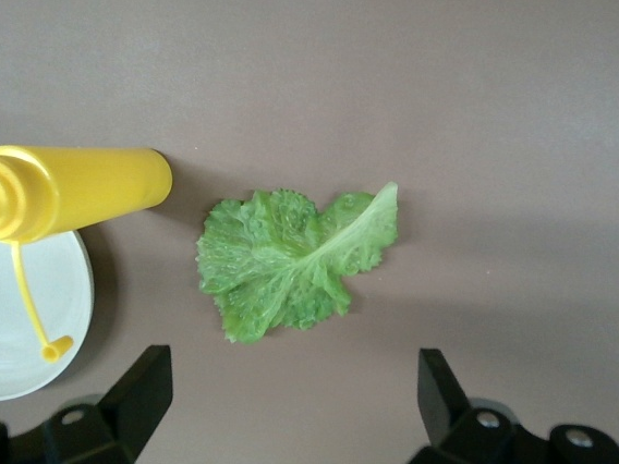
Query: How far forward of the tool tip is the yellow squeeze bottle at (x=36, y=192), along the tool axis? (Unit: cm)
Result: The yellow squeeze bottle at (x=36, y=192) is 3.9 cm ahead.
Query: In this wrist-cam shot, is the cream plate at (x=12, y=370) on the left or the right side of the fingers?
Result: Pretty sure it's left.
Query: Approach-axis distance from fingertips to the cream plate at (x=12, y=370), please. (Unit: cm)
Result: Approximately 17.9 cm.
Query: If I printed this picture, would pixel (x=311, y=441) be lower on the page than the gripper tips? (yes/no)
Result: Yes.
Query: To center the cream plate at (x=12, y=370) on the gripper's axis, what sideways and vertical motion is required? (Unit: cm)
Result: The in-plane displacement from the gripper axis to the cream plate at (x=12, y=370) amounts to 25.2 cm left and 10.1 cm down.
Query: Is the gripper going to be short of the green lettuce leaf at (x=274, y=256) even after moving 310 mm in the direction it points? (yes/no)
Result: No
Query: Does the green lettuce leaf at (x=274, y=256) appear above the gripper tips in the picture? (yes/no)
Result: Yes.
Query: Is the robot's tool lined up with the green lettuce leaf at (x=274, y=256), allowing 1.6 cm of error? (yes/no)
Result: No
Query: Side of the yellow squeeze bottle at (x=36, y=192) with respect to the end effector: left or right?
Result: Going by the photo, left.
